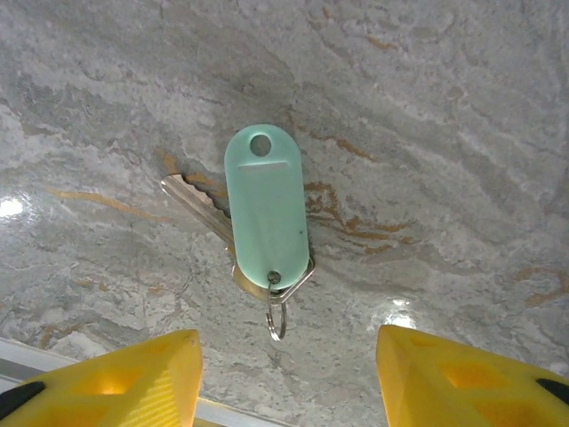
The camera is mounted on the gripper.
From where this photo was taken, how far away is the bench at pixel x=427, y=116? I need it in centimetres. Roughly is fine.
Around 9 centimetres

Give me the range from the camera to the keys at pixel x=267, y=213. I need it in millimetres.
Around 104 millimetres

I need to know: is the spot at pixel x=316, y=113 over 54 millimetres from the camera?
Yes

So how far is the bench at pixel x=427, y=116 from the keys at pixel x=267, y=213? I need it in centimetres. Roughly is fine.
Around 5 centimetres

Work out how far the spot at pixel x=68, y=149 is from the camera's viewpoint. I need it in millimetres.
Around 106 millimetres

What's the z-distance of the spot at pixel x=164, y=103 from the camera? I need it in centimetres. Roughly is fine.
Around 10 centimetres

